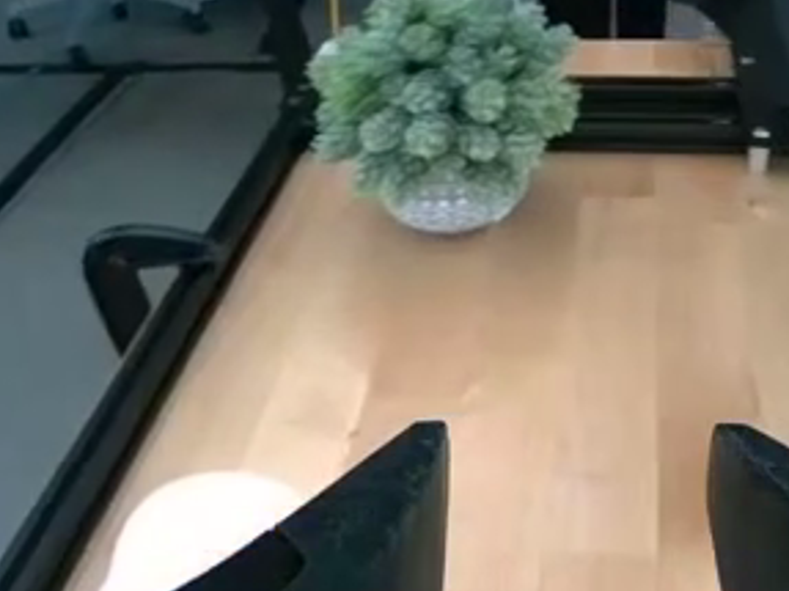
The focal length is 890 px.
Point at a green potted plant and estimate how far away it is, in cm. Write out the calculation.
Location: (441, 94)
Edge pixels: (351, 28), (541, 164)
Size in pixels = √((541 - 351)² + (164 - 28)²) = 234 px
Physical size ≈ 12.3 cm
Depth = focal length · physical size / size in pixels = 890 · 12.3 / 234 = 46.8 cm
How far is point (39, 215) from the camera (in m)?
2.208
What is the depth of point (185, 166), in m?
2.337
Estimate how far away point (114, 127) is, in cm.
252.3
